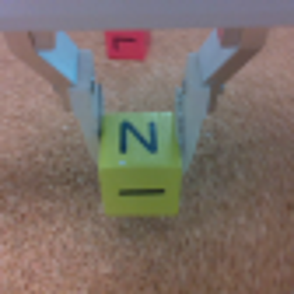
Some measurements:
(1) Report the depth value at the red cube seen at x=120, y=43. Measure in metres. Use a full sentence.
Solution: The camera sees the red cube seen at x=120, y=43 at a depth of 0.341 metres.
